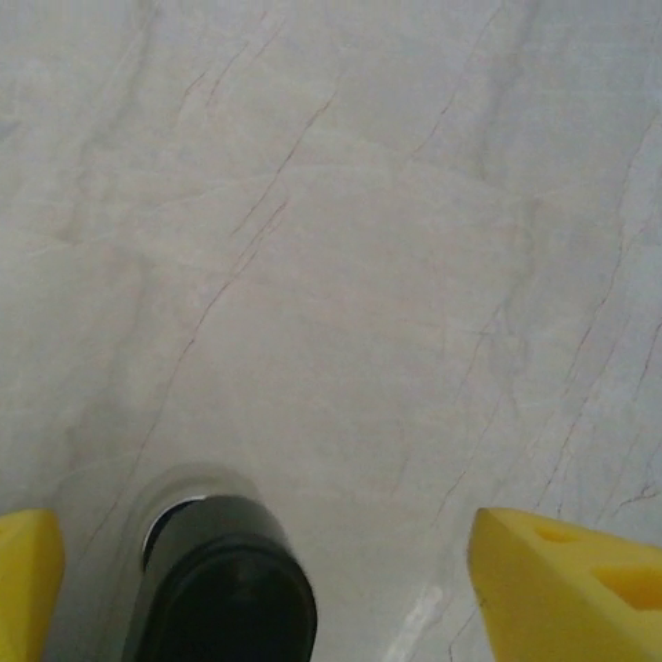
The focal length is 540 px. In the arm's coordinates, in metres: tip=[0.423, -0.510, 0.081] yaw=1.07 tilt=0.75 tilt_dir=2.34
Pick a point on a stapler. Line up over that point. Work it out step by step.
Stapler: at (225, 596)
Spot straight below the gripper: (265, 537)
Offset right in the image ~ -0.009 m
Offset up in the image ~ -0.007 m
Image right, in the arm's axes = (cos(yaw), sin(yaw)) = (cos(1.07), sin(1.07)) = (0.480, 0.877)
Image up, in the arm's axes = (-sin(yaw), cos(yaw)) = (-0.877, 0.480)
Move = offset right * image right + offset up * image up = -0.009 * (0.480, 0.877) + (-0.007) * (-0.877, 0.480) = (0.002, -0.011) m
Target = tip + move = (0.423, -0.510) + (0.002, -0.011) = (0.425, -0.521) m
Length of the move = sqrt(0.002**2 + (-0.011)**2) = 0.011 m
Lined up to begin with (within 0.02 m)? 0.011 < 0.02, so yes
